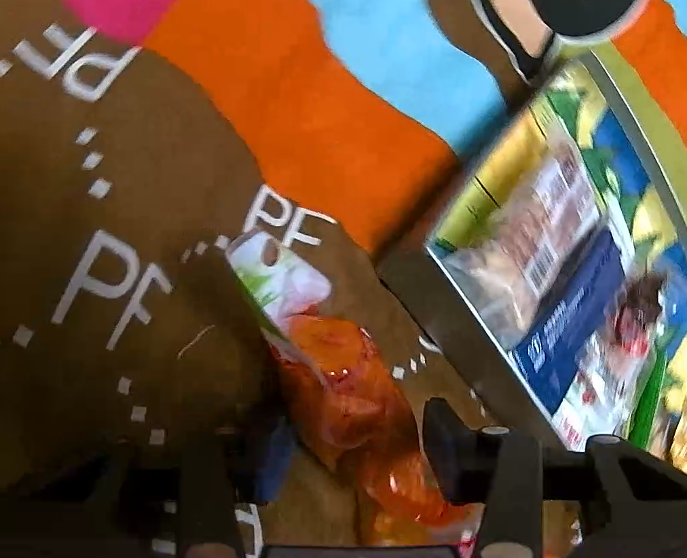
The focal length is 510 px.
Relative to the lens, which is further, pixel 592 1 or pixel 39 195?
pixel 592 1

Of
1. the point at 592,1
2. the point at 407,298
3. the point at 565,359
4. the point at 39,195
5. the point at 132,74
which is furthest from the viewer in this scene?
the point at 592,1

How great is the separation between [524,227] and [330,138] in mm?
91

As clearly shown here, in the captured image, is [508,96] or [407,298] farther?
[508,96]

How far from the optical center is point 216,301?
141 mm

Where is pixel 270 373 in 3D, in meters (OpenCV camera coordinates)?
(-0.021, 0.027, 0.142)

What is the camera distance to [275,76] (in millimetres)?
170

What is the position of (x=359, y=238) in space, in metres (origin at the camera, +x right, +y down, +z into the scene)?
(0.006, -0.015, 0.193)

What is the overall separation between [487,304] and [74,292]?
0.478ft

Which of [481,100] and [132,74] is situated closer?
[132,74]

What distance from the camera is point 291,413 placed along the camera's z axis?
0.134 metres

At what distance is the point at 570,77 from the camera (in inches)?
12.33

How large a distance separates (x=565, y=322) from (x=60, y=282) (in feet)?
0.707

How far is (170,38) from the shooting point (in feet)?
0.446

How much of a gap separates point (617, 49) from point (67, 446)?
1.351 feet

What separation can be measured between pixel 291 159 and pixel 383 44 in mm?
81

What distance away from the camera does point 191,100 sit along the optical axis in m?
0.139

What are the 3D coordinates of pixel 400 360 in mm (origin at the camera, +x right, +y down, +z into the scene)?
(21, 30, 185)

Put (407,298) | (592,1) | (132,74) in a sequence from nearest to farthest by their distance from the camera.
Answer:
(132,74) → (407,298) → (592,1)

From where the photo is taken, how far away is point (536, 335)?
21.4cm

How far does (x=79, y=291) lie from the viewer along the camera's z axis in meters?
0.106

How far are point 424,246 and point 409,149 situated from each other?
61 mm

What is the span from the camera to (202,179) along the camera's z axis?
14.2 centimetres
